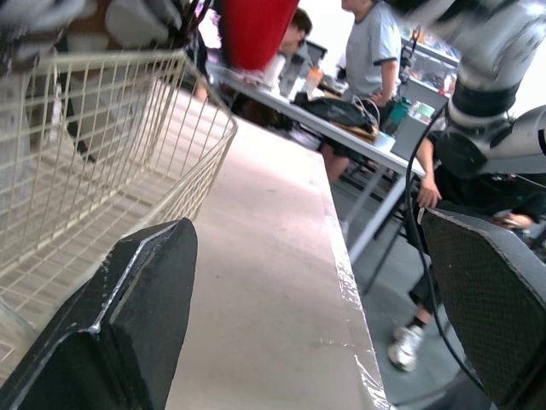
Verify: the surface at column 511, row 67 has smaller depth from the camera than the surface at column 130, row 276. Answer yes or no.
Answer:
no
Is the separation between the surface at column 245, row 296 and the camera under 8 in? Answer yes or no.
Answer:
no
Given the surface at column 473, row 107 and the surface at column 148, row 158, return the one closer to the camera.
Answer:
surface at column 473, row 107
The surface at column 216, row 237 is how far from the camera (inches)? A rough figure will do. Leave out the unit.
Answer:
13
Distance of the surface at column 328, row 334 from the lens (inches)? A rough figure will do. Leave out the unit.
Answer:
11
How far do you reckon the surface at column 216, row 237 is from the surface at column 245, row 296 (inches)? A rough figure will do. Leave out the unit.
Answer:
3
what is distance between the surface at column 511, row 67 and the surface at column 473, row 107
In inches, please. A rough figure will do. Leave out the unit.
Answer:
2
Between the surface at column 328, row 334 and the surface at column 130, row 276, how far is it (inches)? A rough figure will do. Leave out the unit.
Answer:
10
